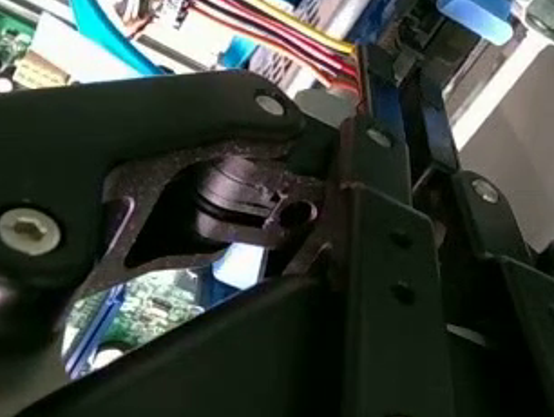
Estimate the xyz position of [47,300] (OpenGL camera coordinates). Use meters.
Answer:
(-0.022, -0.009, -0.072)

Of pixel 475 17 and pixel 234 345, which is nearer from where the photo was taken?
pixel 234 345

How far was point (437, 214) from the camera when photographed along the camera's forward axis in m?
0.124

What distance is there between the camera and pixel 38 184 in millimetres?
78

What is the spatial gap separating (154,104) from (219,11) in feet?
0.217

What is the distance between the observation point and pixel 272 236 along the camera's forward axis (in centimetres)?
11.9

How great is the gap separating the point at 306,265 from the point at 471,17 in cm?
7.6

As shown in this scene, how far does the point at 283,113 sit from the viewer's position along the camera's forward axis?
11.4 centimetres

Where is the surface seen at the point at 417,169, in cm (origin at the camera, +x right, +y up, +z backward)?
(2.6, 0.7, -13.3)

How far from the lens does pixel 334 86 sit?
162 millimetres

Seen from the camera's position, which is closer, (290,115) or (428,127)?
(290,115)

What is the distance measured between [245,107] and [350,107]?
0.033 metres

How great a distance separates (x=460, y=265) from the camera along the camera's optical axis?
4.29 inches

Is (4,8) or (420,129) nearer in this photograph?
(420,129)

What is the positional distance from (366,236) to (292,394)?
2.4 centimetres

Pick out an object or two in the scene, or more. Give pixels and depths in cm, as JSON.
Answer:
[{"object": "blue rail", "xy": [477, 6], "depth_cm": 14.6}]

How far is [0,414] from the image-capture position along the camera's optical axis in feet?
0.236

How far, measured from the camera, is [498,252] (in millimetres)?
109
